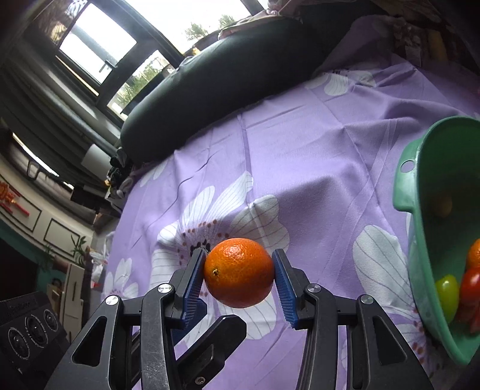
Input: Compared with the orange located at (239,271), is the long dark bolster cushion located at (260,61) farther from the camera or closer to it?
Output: Farther
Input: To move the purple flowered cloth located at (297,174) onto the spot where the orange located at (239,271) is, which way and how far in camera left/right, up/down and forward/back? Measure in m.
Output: Left: 0.070 m, down: 0.073 m, back: 0.119 m
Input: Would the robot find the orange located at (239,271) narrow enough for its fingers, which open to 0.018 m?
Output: Nope
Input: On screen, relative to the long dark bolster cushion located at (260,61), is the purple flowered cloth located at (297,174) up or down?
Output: Down
